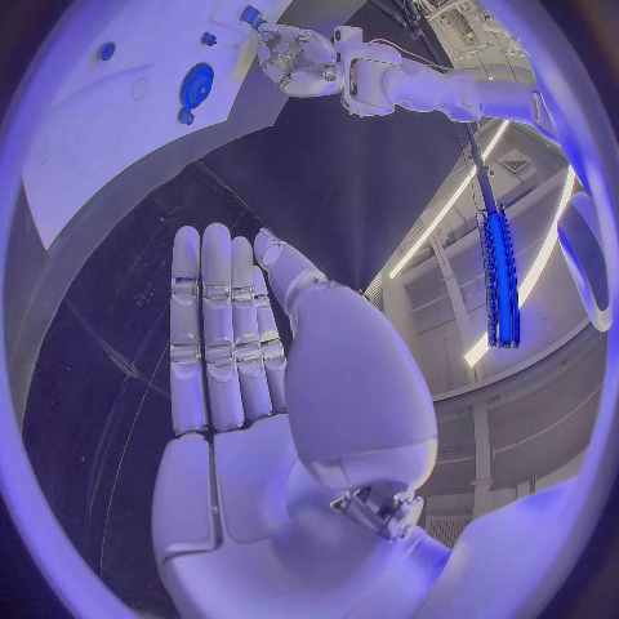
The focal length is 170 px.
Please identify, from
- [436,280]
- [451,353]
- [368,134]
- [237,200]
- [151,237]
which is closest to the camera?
[151,237]

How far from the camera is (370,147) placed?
0.738 m

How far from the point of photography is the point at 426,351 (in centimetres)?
210.7

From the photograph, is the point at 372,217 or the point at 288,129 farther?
the point at 372,217

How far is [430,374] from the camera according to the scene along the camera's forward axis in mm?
1950

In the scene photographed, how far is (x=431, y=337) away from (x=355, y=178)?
2.201m

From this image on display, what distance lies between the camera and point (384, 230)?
1.038 metres

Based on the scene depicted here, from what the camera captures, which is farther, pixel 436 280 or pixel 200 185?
pixel 436 280

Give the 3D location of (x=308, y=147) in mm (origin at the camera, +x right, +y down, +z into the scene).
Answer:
(24, -641, 723)

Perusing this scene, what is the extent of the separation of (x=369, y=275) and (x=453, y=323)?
1743 millimetres

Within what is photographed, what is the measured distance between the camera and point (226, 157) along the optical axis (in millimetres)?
709

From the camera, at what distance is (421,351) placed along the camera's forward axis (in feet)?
7.121

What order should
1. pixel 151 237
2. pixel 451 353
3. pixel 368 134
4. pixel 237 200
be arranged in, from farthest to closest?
pixel 451 353 → pixel 237 200 → pixel 368 134 → pixel 151 237

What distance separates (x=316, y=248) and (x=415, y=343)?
7.121 feet

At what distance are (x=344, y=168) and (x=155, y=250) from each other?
0.970 m

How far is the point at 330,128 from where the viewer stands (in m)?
0.659

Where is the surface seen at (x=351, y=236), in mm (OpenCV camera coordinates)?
(299, -367, 1040)

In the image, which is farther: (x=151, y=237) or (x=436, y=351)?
(x=436, y=351)

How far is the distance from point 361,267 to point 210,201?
1004mm

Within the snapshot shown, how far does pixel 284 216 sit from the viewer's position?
0.926 m

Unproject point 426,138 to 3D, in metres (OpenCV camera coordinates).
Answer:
(0.738, -0.828, 0.703)

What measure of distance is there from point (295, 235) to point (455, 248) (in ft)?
8.540

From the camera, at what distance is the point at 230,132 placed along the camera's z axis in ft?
1.115
